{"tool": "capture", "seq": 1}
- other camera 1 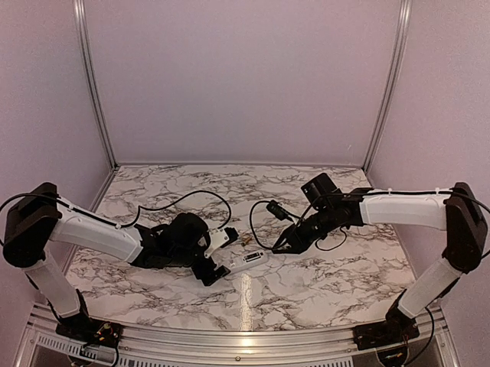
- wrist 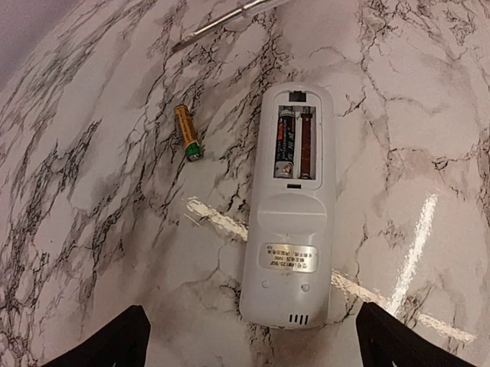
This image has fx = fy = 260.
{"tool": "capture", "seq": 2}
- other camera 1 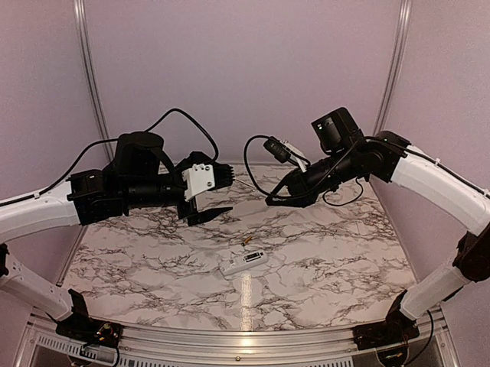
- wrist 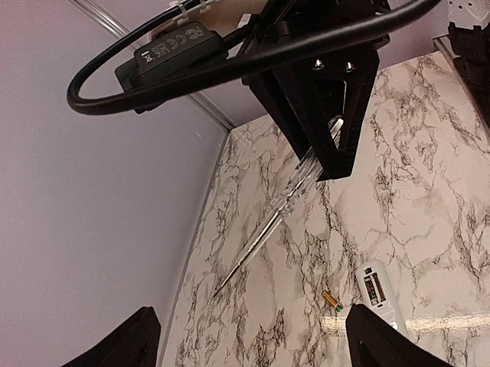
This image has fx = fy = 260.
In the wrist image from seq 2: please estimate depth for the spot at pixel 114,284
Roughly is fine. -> Seen from the camera, the spot at pixel 114,284 lies at a depth of 53 centimetres.
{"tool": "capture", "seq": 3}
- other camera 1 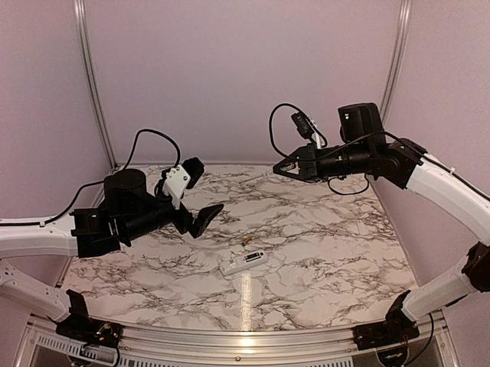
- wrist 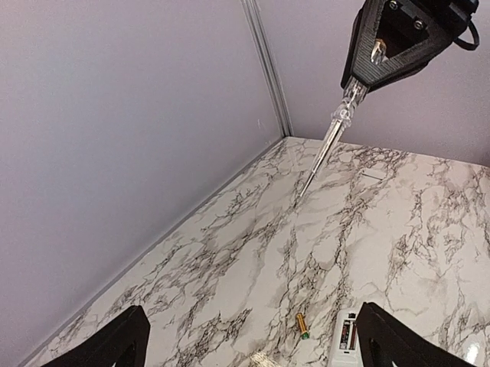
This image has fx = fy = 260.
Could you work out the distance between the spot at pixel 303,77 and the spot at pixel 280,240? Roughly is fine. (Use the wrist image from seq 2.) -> The distance from the spot at pixel 303,77 to the spot at pixel 280,240 is 41 centimetres.
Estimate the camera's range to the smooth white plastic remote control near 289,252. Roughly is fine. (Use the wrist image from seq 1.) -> The depth of the smooth white plastic remote control near 289,252 is 12 centimetres.
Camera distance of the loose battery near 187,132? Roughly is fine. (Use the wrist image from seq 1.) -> The depth of the loose battery near 187,132 is 16 centimetres.
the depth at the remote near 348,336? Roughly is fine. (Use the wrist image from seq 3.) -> The estimated depth of the remote near 348,336 from the camera is 29 centimetres.
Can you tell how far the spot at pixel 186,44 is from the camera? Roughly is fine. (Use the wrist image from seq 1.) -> The spot at pixel 186,44 is at a depth of 20 centimetres.
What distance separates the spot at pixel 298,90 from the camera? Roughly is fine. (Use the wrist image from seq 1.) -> The photo places the spot at pixel 298,90 at a depth of 15 centimetres.
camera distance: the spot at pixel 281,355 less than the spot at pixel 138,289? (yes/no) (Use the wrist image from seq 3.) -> yes
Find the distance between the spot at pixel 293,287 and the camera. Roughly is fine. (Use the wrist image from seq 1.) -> The photo places the spot at pixel 293,287 at a depth of 11 centimetres.
